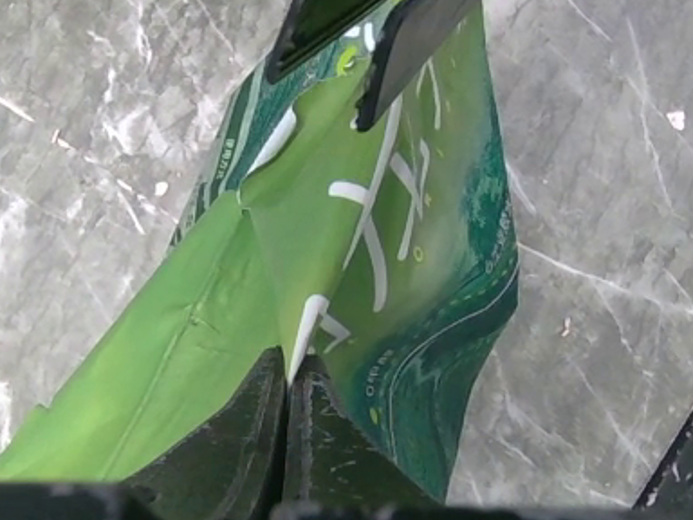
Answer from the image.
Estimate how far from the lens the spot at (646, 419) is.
306 millimeters.
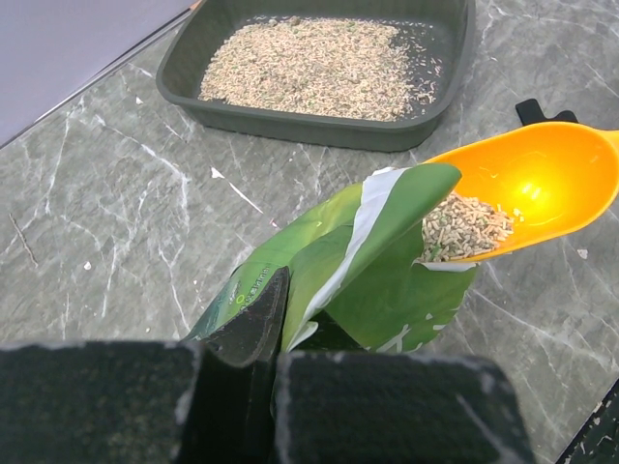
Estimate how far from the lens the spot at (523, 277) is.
337 millimeters.
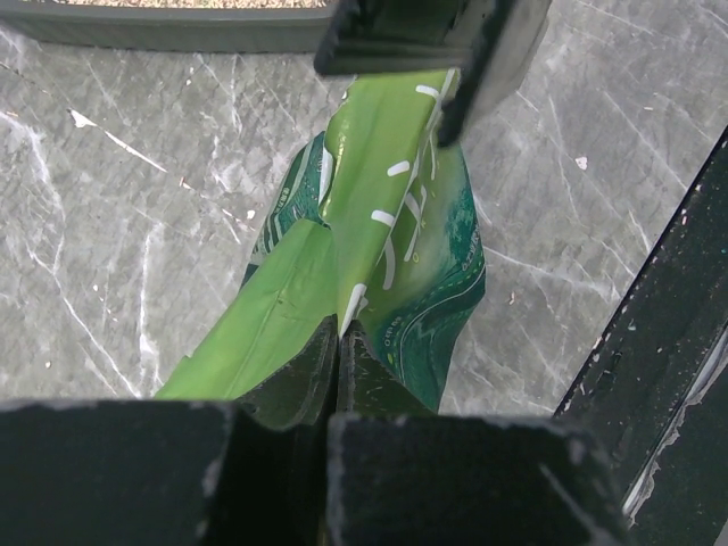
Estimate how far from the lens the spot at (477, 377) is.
304 millimeters.
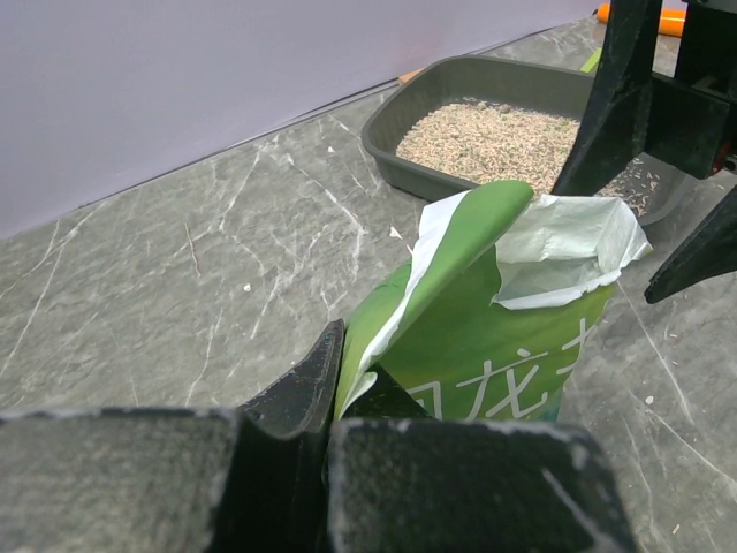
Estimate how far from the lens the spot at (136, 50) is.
572 millimeters.
